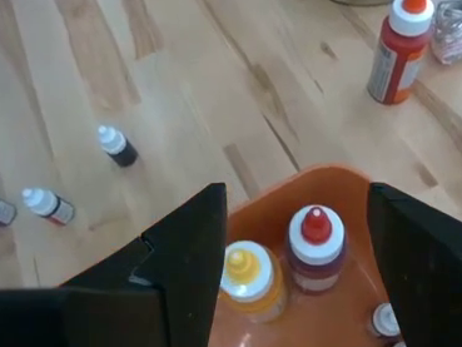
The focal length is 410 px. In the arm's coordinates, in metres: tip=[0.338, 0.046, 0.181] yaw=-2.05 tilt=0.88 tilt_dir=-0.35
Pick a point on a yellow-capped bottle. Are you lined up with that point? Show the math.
Yellow-capped bottle: pixel (251, 286)
Spot straight below the gripper: (326, 301)
Offset right in the picture ≈ -0.033 m
Offset up in the picture ≈ -0.005 m, ignoring height (the point only appears above the landing spot because of the viewpoint)
Picture right, in the arm's axes = (cos(yaw), sin(yaw)) = (cos(-2.05), sin(-2.05)) = (-0.461, -0.887)
Picture up, in the arm's axes = (-sin(yaw), cos(yaw)) = (0.887, -0.461)
Move = offset right × picture right + offset up × picture up = -0.033 × (-0.461, -0.887) + (-0.005) × (0.887, -0.461) = (0.011, 0.032) m
New position = tip + move = (0.338, 0.046) + (0.011, 0.032) = (0.349, 0.078) m
Distance to move = √(0.011² + 0.032²) = 0.034 m
Lined up (within 0.02 m)? 0.034 ≥ 0.02, so no
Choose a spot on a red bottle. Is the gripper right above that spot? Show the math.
Red bottle: pixel (407, 30)
Spot straight below the gripper: (326, 301)
Offset right in the picture ≈ 0.066 m
Offset up in the picture ≈ 0.156 m
Picture right, in the arm's axes = (cos(yaw), sin(yaw)) = (cos(-2.05), sin(-2.05)) = (-0.461, -0.887)
Picture up, in the arm's axes = (-sin(yaw), cos(yaw)) = (0.887, -0.461)
Move = offset right × picture right + offset up × picture up = 0.066 × (-0.461, -0.887) + 0.156 × (0.887, -0.461) = (0.108, -0.130) m
New position = tip + move = (0.338, 0.046) + (0.108, -0.130) = (0.446, -0.084) m
Distance to move = √(0.108² + (-0.130)²) = 0.169 m
Lined up (within 0.02 m)? 0.169 ≥ 0.02, so no
